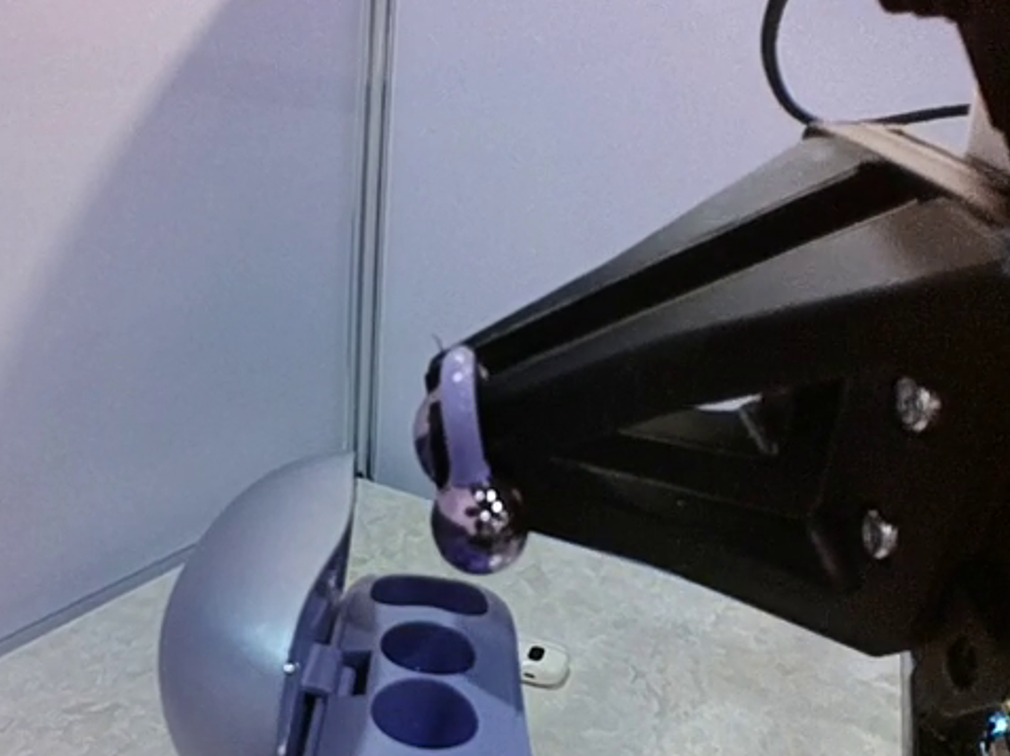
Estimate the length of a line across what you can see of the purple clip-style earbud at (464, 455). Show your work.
Physical size ~ 2.8 cm
Edge pixels: (444, 357), (488, 573)
Apparent size = sqrt((488 - 444)**2 + (573 - 357)**2) = 220 px
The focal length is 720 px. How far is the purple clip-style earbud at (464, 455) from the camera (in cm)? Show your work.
Distance from the camera = focal length * physical size / apparent size = 720 * 2.8 / 220 = 9.2 cm
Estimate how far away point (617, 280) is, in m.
0.095
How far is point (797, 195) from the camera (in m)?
0.087
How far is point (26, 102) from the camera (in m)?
0.480
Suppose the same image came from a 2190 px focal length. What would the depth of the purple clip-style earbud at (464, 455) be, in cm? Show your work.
Distance from the camera = focal length * physical size / apparent size = 2190 * 2.8 / 220 = 27.9 cm
